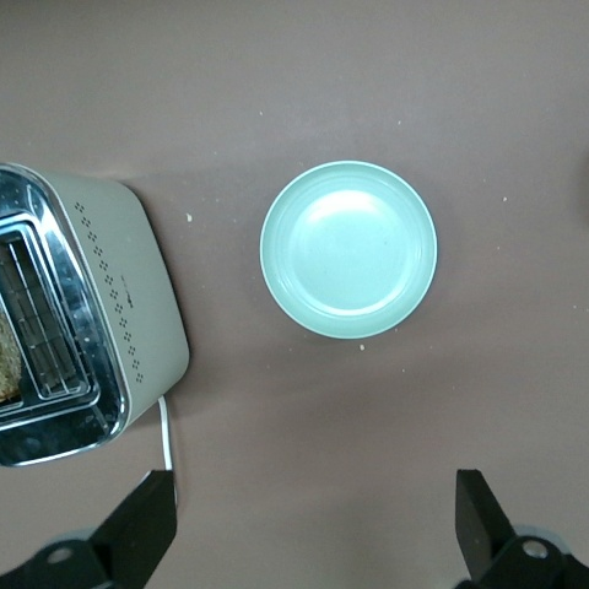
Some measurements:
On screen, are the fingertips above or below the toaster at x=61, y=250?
Below
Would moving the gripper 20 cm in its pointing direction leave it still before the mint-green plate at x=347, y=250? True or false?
True
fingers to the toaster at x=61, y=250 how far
31.9 cm
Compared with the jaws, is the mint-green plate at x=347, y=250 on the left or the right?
Right
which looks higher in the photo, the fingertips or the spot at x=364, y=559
The fingertips
